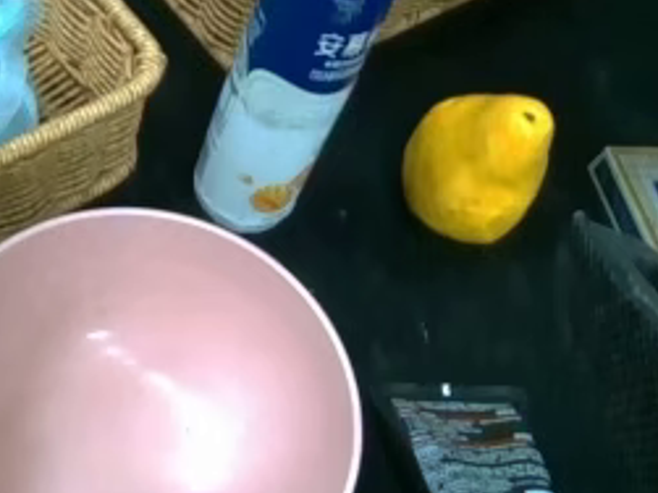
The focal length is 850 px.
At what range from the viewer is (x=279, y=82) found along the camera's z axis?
1.077ft

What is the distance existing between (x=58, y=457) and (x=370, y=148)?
0.239 m

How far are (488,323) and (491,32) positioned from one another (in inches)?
8.27

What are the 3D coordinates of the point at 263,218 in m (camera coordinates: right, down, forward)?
(-0.032, -0.012, 0.395)

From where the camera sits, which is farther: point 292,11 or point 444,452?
point 444,452

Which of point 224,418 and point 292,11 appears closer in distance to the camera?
point 292,11

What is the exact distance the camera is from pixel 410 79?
1.650ft

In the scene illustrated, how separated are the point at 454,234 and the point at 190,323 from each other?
0.157 metres

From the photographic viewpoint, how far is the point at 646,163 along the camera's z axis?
1.658 feet

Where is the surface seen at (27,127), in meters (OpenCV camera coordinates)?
(-0.120, -0.048, 0.326)

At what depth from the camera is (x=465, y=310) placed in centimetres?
42.6

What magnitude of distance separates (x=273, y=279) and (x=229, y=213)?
0.282 feet

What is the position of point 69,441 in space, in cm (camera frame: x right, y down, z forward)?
(-10.0, 7.5, 31.1)

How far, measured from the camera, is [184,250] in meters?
0.317

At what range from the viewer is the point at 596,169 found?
50.5 centimetres

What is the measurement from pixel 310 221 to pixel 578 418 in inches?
6.06

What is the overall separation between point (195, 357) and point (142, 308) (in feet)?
0.097

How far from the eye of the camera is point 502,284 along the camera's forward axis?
44.3 centimetres

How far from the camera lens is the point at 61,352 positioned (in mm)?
320

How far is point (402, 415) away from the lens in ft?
1.210
